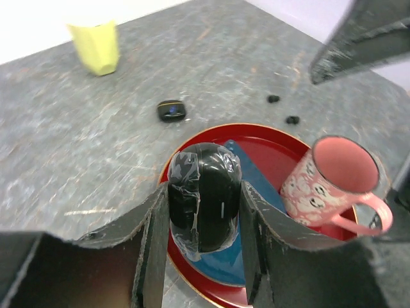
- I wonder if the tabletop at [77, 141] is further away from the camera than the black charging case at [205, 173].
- yes
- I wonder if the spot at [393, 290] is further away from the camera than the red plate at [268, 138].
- no
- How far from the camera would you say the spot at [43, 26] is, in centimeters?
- 54.4 centimeters
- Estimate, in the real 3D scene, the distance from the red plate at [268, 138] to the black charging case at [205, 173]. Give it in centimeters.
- 35.8 centimeters
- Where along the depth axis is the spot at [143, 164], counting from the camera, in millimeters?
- 412 millimeters
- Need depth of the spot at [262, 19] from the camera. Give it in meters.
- 0.741 meters
